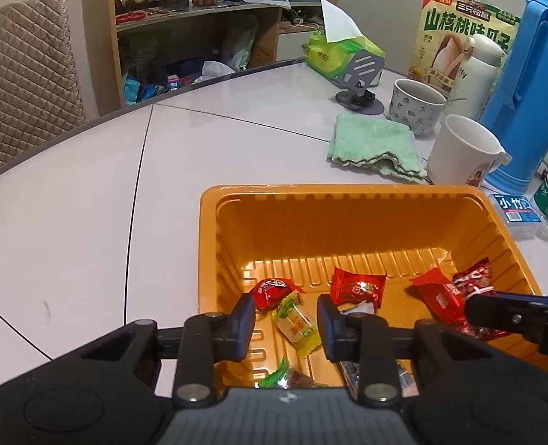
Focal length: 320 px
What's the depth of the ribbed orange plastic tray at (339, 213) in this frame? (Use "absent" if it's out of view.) 26.4 centimetres
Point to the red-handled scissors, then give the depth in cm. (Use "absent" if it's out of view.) absent
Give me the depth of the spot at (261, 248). 27.4 centimetres
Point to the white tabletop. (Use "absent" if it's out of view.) (82, 217)
